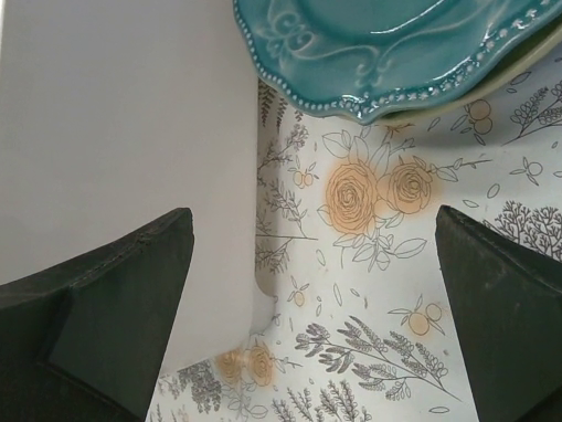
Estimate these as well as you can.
Determine how far the end effector tips are from the glossy leaf-sprig plate @ [380, 2]. [centimetres] Roughly is fine. Digits only.
Answer:
9
